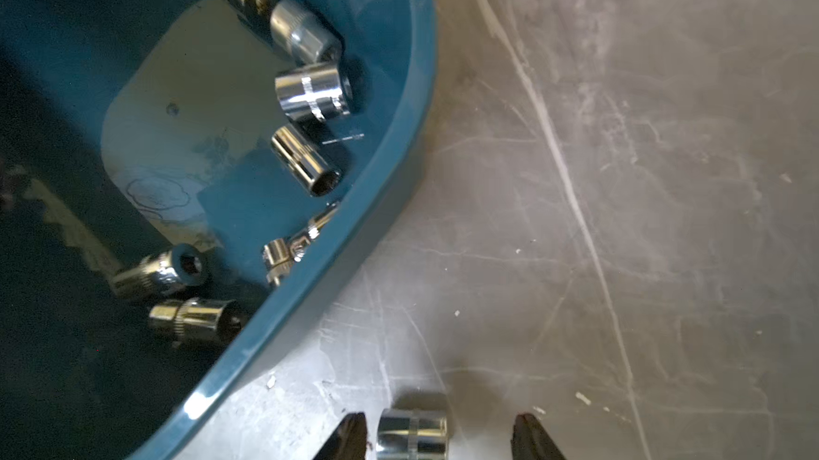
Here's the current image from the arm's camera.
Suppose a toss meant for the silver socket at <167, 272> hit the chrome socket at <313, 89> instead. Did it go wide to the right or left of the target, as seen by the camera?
right
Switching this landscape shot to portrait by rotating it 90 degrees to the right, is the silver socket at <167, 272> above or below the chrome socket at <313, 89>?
above
